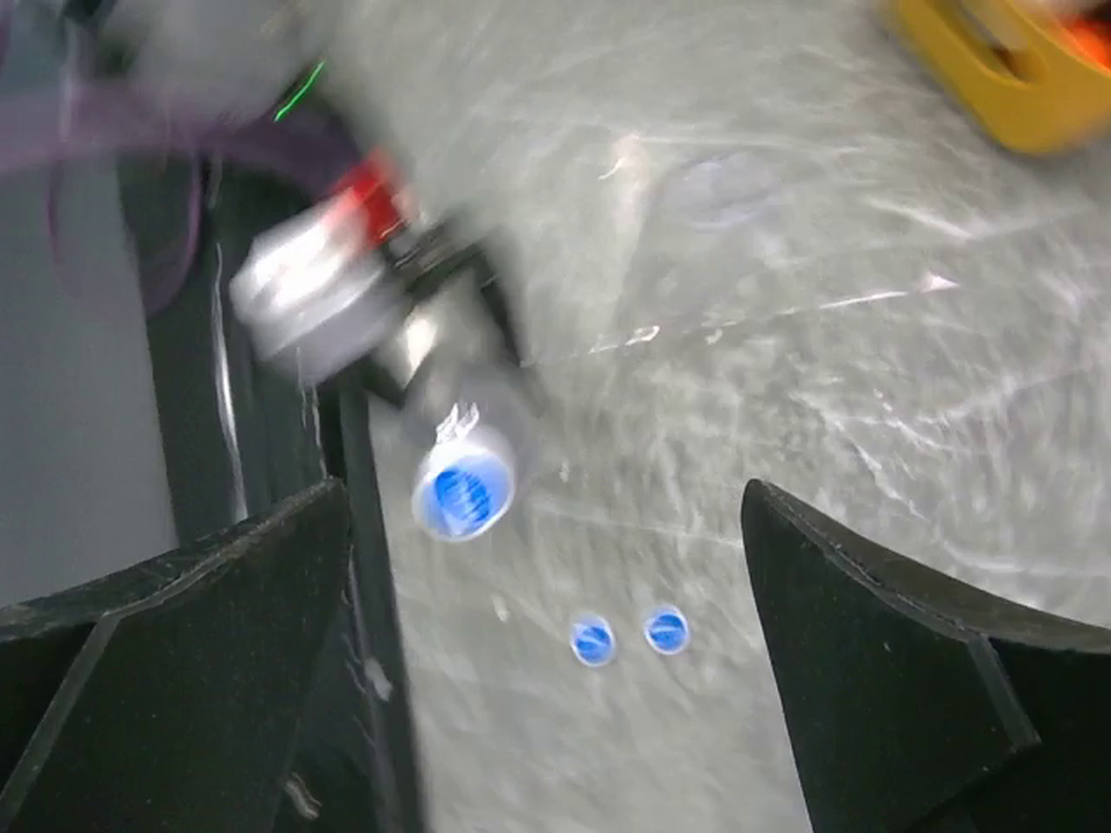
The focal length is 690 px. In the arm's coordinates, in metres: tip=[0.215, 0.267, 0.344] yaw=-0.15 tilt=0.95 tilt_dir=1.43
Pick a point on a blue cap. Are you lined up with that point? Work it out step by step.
Blue cap: at (467, 495)
Spot straight below the gripper: (572, 473)
Offset right in the image ~ -0.030 m
Offset up in the image ~ -0.003 m
Image right, in the arm's axes = (cos(yaw), sin(yaw)) = (cos(-0.15), sin(-0.15)) = (0.989, -0.149)
Image up, in the arm's axes = (-sin(yaw), cos(yaw)) = (0.149, 0.989)
Move = offset right * image right + offset up * image up = -0.030 * (0.989, -0.149) + (-0.003) * (0.149, 0.989) = (-0.030, 0.002) m
New position = tip + move = (0.215, 0.267) + (-0.030, 0.002) = (0.185, 0.269) m
Length of the move = sqrt((-0.030)**2 + 0.002**2) = 0.030 m
Lined up (within 0.02 m)? 0.030 >= 0.02, so no
